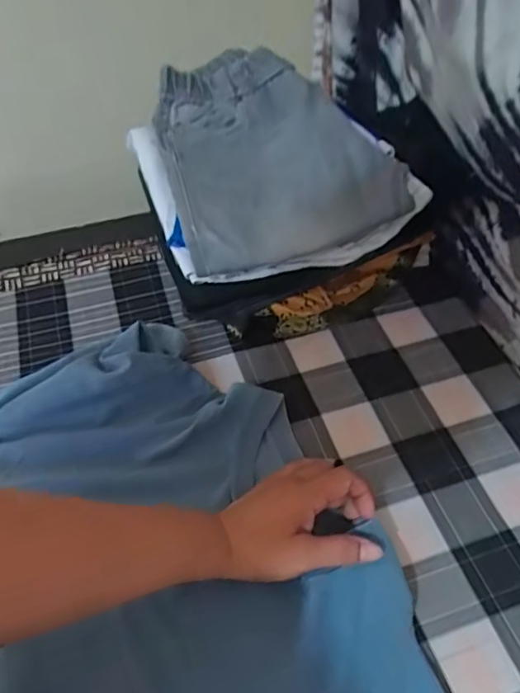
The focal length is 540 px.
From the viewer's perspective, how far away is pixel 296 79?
60.7cm

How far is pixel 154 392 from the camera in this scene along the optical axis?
49.9cm

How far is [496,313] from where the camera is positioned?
0.613 m

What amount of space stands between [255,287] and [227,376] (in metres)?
0.098

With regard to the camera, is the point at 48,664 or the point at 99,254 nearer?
the point at 48,664

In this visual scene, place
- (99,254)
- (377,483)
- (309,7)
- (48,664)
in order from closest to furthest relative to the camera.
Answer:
(48,664) < (377,483) < (99,254) < (309,7)

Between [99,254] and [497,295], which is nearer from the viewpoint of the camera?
[497,295]

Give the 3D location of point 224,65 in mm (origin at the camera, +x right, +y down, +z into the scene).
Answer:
(-41, -330, 639)

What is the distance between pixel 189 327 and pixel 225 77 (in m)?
0.291

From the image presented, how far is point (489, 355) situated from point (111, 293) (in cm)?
41.8

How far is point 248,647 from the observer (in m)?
0.376

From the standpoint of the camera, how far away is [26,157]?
2.545 ft

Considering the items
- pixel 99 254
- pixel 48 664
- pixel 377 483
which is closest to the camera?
pixel 48 664

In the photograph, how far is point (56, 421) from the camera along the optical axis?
0.495 m

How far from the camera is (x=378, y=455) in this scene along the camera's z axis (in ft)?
1.613

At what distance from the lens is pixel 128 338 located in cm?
52.4

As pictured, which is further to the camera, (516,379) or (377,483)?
(516,379)

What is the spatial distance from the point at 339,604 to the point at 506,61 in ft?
1.454

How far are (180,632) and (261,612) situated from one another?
0.190ft

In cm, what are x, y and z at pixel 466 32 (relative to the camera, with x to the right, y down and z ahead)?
(18.3, -27.7, 48.1)

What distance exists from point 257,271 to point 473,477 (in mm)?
269

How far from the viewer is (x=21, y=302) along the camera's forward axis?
615 millimetres

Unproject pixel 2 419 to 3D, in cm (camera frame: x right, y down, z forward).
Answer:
(-23.7, 6.7, 50.3)
